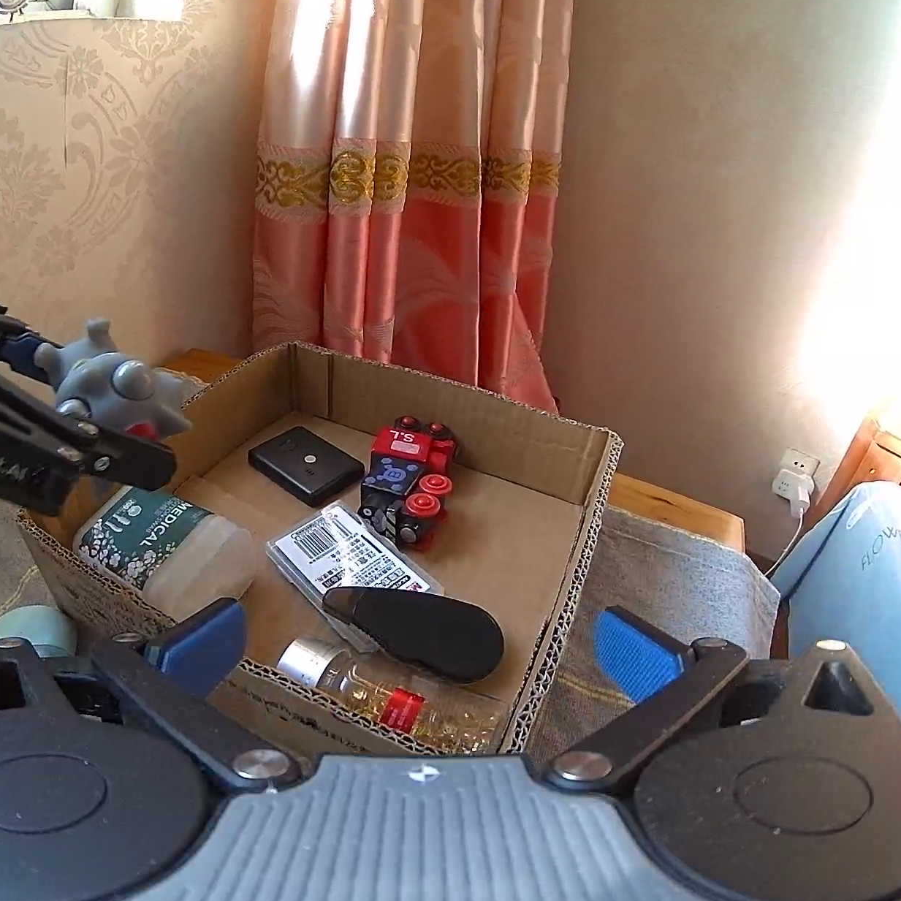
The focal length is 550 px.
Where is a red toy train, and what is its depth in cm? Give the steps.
Pixel: (406, 485)
Edges: (369, 470), (449, 493)
Size in the image = sqrt((449 - 369)**2 + (493 - 470)**2) = 83 px
Real size ~ 5.2 cm
Distance = focal length * real size / size in the image = 550 * 5.2 / 83 = 34.5 cm
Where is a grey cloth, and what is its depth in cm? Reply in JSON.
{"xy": [695, 587], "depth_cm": 33.0}
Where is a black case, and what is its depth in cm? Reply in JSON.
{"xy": [317, 478], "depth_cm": 35.0}
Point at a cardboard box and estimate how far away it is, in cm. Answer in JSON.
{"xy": [533, 476], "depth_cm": 37.6}
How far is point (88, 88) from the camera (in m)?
0.296
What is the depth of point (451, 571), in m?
0.313
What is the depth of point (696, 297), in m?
0.881
